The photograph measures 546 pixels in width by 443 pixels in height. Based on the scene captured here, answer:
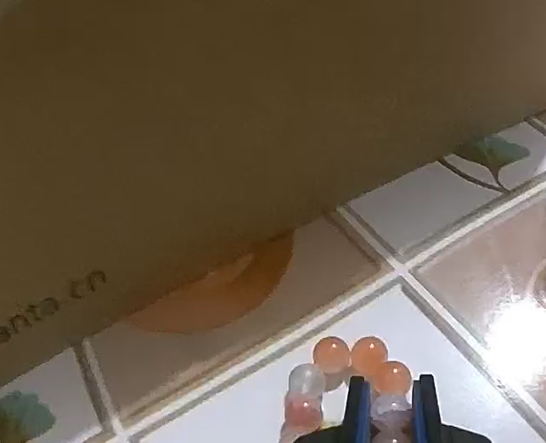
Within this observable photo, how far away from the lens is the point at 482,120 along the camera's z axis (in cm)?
18.5

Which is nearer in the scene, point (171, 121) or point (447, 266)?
point (171, 121)

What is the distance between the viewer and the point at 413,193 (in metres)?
0.177

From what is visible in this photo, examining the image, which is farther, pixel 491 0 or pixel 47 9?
pixel 491 0

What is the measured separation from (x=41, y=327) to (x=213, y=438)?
0.209 ft

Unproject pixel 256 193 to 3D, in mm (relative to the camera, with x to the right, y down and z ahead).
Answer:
(-5, -8, 157)

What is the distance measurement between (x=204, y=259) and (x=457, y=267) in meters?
0.079

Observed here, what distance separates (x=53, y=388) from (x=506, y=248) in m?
0.151

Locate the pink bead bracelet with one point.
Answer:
(355, 358)

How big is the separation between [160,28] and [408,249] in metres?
0.099

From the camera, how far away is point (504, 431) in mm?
113

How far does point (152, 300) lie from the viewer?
0.164 meters

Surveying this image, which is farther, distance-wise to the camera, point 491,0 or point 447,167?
point 447,167

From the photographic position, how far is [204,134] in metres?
0.135

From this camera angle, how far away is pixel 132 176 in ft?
0.436

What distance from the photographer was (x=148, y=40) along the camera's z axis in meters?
0.112

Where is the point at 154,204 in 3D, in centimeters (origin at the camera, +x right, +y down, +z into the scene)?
(-3.3, -0.5, 14.2)

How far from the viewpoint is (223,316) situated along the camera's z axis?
0.511 feet
